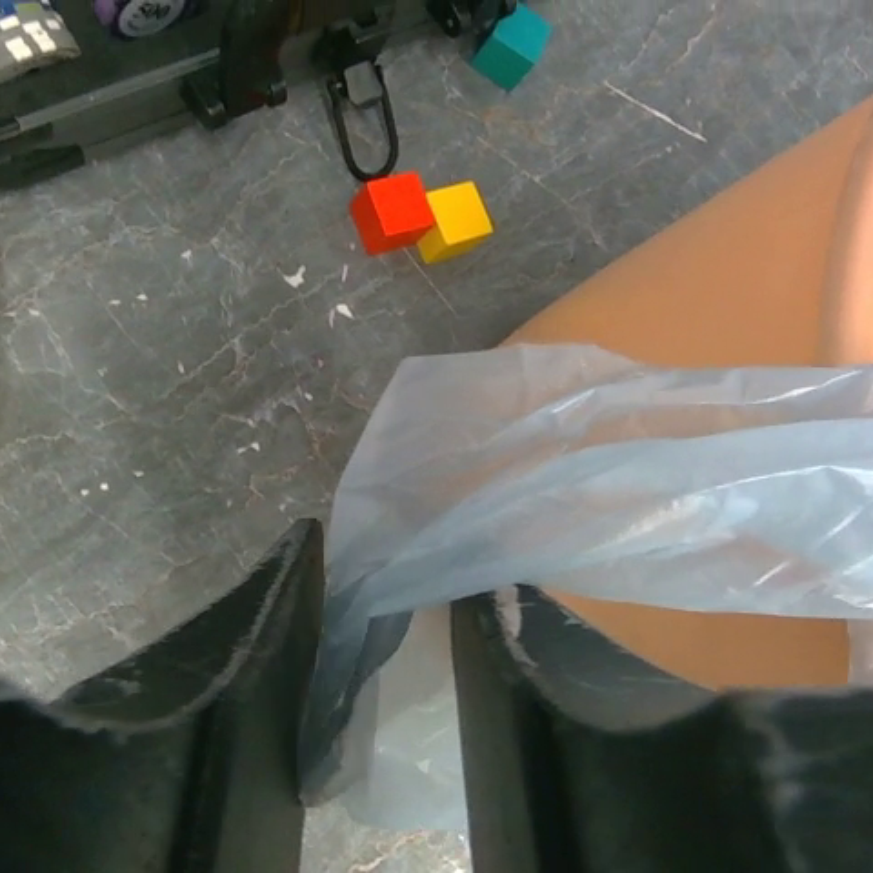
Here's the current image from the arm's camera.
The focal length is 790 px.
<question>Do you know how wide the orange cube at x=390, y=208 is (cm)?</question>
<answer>3.3 centimeters</answer>
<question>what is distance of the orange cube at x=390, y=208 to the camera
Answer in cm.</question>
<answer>33.4 centimeters</answer>
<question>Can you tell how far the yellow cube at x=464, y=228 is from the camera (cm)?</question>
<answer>34.4 centimeters</answer>
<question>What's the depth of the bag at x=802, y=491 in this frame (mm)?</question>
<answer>99 millimeters</answer>
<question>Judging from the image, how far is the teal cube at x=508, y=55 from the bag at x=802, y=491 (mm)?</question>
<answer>333 millimeters</answer>
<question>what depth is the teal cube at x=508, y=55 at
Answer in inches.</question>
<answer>14.7 inches</answer>
